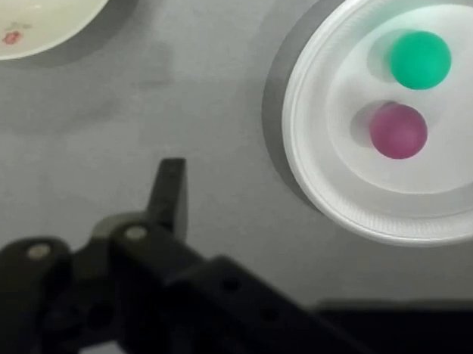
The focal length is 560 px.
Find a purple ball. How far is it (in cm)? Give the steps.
Position in the image: (396, 125)
Edge pixels: (370, 122), (425, 140)
Apparent size = sqrt((425 - 370)^2 + (140 - 122)^2) = 58 px
Actual size ≈ 3.8 cm
Depth = focal length * actual size / apparent size = 560 * 3.8 / 58 = 36.7 cm
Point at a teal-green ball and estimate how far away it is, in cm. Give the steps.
Position in the image: (421, 60)
Edge pixels: (388, 60), (450, 60)
Apparent size = 450 - 388 = 62 px
Actual size ≈ 3.8 cm
Depth = focal length * actual size / apparent size = 560 * 3.8 / 62 = 34.3 cm
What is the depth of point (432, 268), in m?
0.48
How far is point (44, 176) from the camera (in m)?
0.44
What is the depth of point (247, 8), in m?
0.38
